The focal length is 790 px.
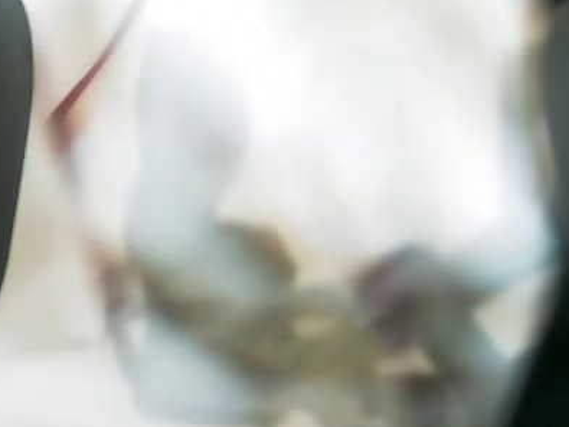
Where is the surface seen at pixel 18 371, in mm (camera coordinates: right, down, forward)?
(-67, 39, 204)

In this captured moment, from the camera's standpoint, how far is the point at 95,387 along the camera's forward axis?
0.656 ft

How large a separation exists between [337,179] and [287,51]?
28 millimetres

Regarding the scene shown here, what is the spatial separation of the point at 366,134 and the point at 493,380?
0.058m

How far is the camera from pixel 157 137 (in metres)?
0.166

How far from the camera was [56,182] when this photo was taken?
176 millimetres

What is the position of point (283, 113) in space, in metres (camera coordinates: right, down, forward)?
(0.000, -0.020, 0.156)

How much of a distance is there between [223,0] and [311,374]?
0.084 metres

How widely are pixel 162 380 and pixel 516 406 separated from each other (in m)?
0.081

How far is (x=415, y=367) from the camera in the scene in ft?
0.567

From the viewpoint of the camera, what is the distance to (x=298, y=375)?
0.182m

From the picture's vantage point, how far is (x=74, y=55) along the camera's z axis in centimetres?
16.3

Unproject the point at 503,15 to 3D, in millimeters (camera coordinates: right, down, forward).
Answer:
(39, -36, 138)

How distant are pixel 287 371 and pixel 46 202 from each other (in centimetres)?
6.6

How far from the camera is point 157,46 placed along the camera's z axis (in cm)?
15.8

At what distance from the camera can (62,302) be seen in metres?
0.191

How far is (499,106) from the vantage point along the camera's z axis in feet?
0.474

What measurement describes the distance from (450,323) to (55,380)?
3.92 inches
